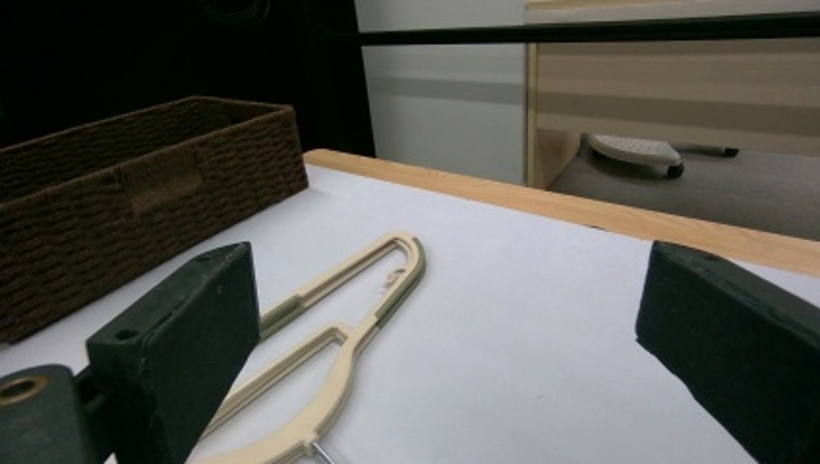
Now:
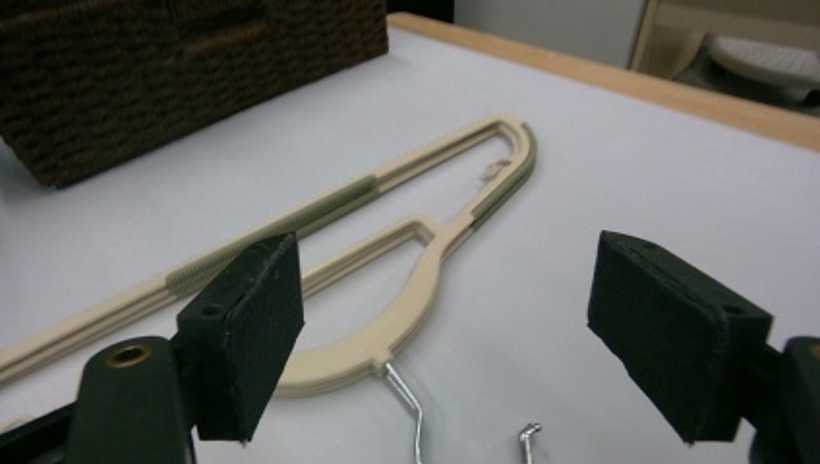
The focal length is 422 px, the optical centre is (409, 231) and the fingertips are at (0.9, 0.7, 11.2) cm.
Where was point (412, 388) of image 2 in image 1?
[335, 460]
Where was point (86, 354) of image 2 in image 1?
out of view
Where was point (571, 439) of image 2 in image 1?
out of view
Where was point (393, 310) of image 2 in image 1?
[317, 400]
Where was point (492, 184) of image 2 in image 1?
[391, 289]
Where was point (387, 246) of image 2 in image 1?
[312, 351]
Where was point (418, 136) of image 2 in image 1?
[334, 256]
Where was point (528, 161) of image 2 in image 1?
[419, 267]
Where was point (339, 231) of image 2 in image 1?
[272, 344]
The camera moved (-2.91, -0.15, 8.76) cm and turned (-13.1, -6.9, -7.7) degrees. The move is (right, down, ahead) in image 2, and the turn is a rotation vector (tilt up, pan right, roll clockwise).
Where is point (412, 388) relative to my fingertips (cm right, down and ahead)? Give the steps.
Same point in image 1: (335, 460)
Lens distortion: small
With the camera's turn undone = (335, 460) rotated by (13.1, 6.9, 7.7) degrees = (370, 338)
Parallax in y = 338 - 388 = -50 px
Pixels from centre = 338 - 231 = 107 px
Depth = (focal length * move down - pixels from centre * move ahead) / parallax = (422 * (-0.15) - 107 * 8.76) / (-50) = (-63.3 - 937.32) / (-50) = -1000.62 / (-50) = 20.0 cm
Right of the camera = (x - centre x) * depth / focal length = (412 - 409) * 20.0 / 422 = 0.1 cm
Down from the camera = (y - centre y) * depth / focal length = (388 - 231) * 20.0 / 422 = 7.4 cm
Offset = (right, down, depth) - fingertips = (0.1, 7.4, 20.0) - (0.9, 0.7, 11.2) = (-0.8, 6.7, 8.8) cm
Would the fingertips close on that exact spot? no
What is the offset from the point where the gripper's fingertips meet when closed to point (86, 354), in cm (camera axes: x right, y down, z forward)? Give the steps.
Same point in image 1: out of view, so can't triangulate
Depth: about 23.1 cm
Right of the camera: about -17.9 cm
Down from the camera: about 6.8 cm
Offset = (right, down, depth) - fingertips = (-17.9, 6.8, 23.1) - (0.9, 0.7, 11.2) = (-18.8, 6.1, 11.9) cm
Would the fingertips close on that exact spot? no
